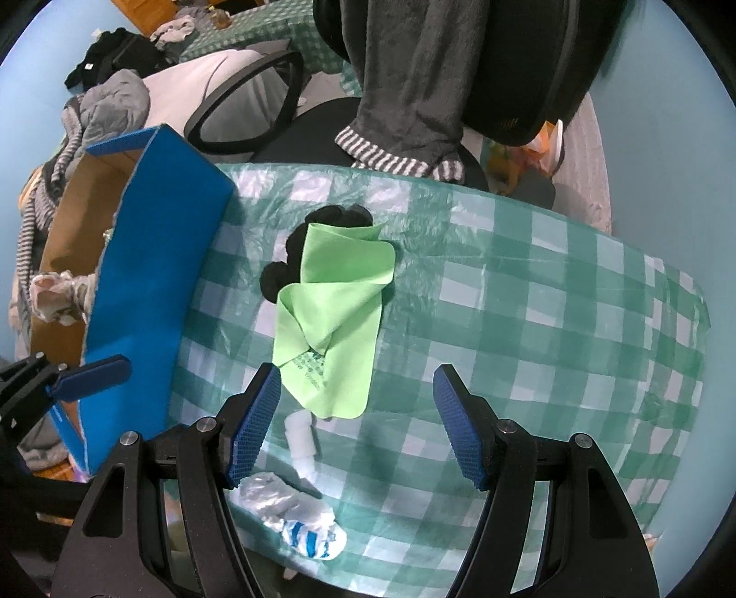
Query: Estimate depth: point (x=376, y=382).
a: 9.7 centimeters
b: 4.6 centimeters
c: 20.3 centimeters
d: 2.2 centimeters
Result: c
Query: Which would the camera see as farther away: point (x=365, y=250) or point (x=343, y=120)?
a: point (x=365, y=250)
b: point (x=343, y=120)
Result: b
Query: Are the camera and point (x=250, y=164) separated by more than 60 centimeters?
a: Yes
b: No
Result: b
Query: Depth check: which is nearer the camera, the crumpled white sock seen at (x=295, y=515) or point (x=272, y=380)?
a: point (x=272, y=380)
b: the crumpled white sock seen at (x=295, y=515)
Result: a
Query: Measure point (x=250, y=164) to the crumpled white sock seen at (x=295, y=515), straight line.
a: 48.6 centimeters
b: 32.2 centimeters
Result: b
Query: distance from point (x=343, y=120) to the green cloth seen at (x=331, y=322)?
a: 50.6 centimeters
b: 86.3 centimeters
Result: a
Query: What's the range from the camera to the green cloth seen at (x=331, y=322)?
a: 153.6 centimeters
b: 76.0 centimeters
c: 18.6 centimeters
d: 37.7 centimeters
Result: c
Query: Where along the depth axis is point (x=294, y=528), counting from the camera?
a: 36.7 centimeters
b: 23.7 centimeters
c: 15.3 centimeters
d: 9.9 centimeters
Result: c
